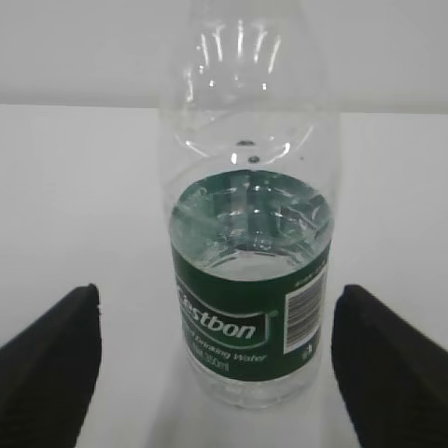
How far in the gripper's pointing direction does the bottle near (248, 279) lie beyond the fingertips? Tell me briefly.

Close to 19 mm.

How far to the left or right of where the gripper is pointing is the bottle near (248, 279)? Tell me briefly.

11 mm to the right, more or less.

